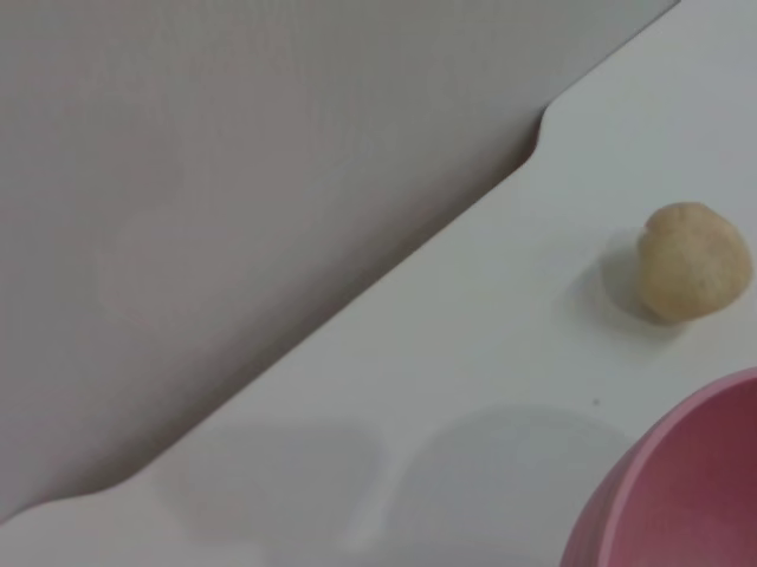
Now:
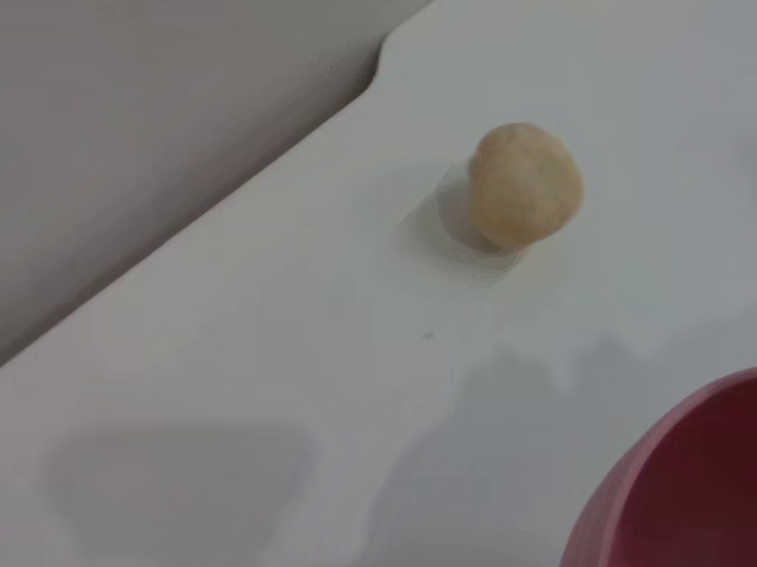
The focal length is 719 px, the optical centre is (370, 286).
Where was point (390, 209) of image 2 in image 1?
[554, 277]
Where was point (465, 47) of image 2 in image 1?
[625, 117]
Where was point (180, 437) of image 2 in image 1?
[367, 484]
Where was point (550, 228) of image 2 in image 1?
[719, 305]
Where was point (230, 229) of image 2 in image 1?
[405, 292]
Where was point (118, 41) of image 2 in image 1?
[331, 137]
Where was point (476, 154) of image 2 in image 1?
[644, 231]
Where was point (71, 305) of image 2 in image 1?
[265, 354]
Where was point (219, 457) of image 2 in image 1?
[402, 505]
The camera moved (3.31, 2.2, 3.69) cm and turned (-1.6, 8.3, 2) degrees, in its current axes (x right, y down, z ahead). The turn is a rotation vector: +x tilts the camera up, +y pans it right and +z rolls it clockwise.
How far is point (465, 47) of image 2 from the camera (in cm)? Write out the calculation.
Same point in image 1: (625, 117)
Lens distortion: small
Without the rotation = (625, 117) rotated by (1.6, -8.3, -2) degrees = (508, 96)
Parallax in y = 96 - 47 = 49 px
Pixels from centre = 96 - 286 = -190 px
Depth = (focal length * move down - pixels from centre * move ahead) / parallax = (719 * 2.2 - (-190) * 3.69) / 49 = (1581.8 - (-701.1)) / 49 = 2282.9 / 49 = 46.6 cm
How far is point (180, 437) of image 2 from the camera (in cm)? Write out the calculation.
Same point in image 1: (367, 484)
Lens distortion: small
Without the rotation = (367, 484) rotated by (1.6, -8.3, -2) degrees = (269, 466)
Parallax in x = 269 - 180 = 89 px
Pixels from centre = 269 - 370 = -101 px
Depth = (focal length * move right - pixels from centre * move ahead) / parallax = (719 * 3.31 - (-101) * 3.69) / 89 = (2379.89 - (-372.69)) / 89 = 2752.58 / 89 = 30.9 cm
